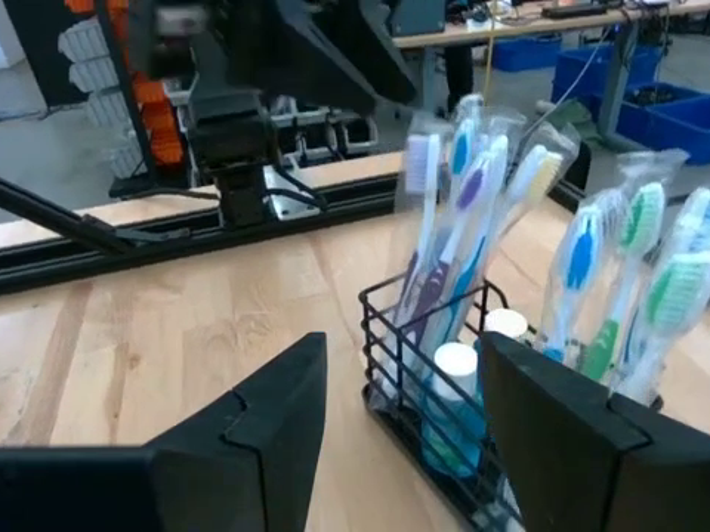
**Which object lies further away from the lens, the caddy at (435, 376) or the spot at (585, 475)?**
the caddy at (435, 376)

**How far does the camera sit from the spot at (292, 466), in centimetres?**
roughly 7.2 centimetres

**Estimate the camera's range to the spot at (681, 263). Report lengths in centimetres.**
roughly 15.4 centimetres

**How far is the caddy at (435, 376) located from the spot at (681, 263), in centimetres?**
roughly 12.8 centimetres

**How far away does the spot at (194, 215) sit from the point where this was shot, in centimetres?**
roughly 57.3 centimetres

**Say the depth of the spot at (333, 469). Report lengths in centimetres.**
roughly 30.6 centimetres

